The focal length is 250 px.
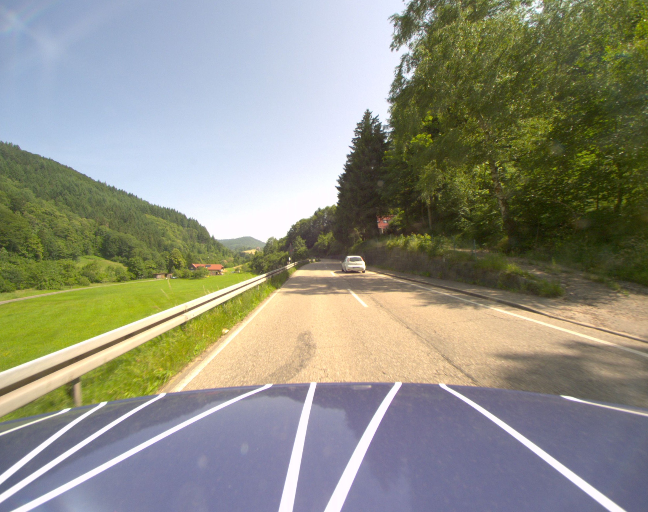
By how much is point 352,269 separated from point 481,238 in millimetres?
10307

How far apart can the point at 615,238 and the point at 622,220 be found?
700mm

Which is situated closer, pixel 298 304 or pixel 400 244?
pixel 298 304

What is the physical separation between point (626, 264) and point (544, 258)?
2897mm

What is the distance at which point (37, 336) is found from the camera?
3211 centimetres

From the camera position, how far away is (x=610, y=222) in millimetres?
11335

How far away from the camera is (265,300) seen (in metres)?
9.31

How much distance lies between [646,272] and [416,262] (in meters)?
10.0

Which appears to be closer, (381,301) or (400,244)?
(381,301)

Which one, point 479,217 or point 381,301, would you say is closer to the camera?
point 381,301

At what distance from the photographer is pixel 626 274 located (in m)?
8.49

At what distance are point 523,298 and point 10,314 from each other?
76.9 m

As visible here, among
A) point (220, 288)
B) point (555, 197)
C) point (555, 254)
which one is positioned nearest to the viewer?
point (555, 254)

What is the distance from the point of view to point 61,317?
42.0m

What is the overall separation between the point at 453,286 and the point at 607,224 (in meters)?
6.93

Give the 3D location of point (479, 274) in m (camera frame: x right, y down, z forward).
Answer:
(6.56, 0.77, 10.91)

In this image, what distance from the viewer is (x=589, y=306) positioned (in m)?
6.77

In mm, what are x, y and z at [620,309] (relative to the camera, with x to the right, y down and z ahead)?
(7127, 1282, 6354)

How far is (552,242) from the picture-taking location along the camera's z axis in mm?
13309

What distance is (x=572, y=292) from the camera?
772 centimetres

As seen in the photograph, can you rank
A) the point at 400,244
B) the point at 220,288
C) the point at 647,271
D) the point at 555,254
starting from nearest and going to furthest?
the point at 647,271
the point at 555,254
the point at 400,244
the point at 220,288

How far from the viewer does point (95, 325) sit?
3651cm

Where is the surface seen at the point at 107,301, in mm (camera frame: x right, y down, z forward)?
(-51920, 10780, 57874)
